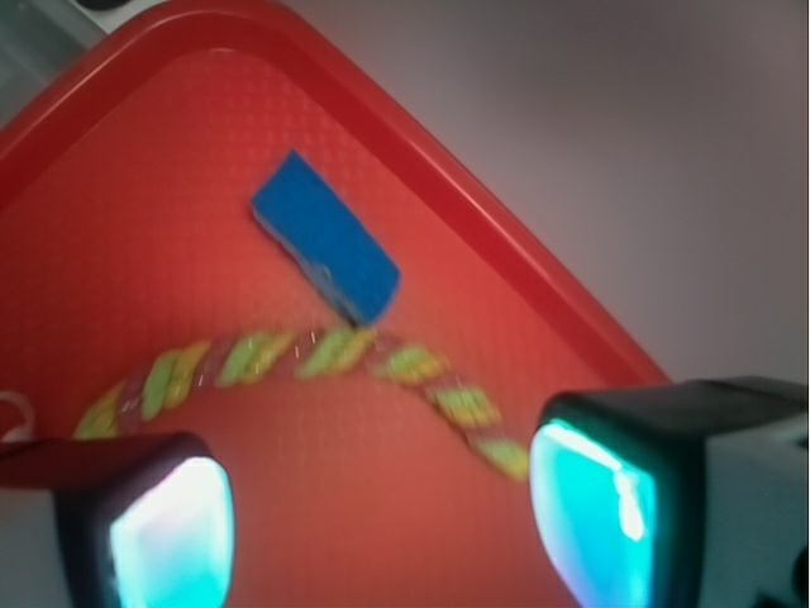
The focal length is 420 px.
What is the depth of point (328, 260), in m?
0.17
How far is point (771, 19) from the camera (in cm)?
23.9
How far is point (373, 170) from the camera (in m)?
0.19
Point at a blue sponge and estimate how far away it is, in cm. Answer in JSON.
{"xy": [296, 205], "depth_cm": 16.7}
